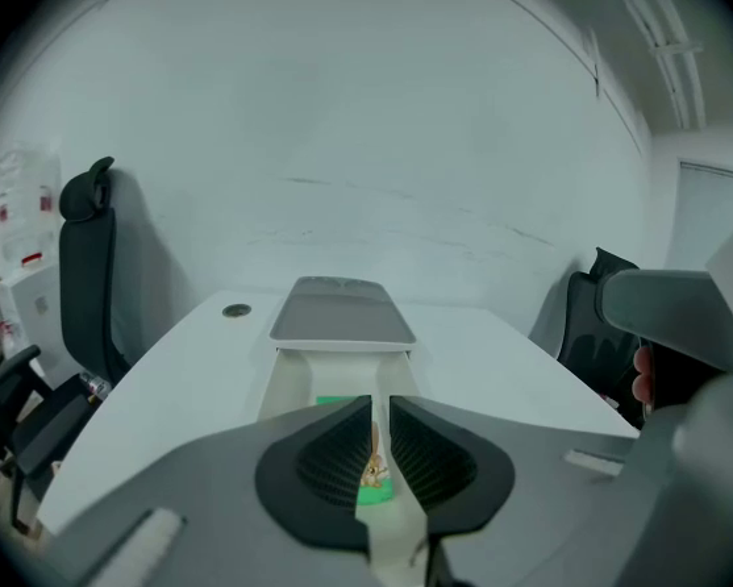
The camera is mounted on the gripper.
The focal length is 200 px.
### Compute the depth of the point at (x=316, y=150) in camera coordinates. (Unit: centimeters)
43.9 centimeters

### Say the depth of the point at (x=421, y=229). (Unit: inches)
21.8 inches

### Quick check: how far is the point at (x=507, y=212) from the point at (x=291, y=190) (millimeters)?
682 millimeters

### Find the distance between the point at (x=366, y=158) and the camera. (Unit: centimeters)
46.4 centimeters

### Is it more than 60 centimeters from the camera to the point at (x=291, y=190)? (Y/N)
N

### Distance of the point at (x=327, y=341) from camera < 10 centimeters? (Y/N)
N

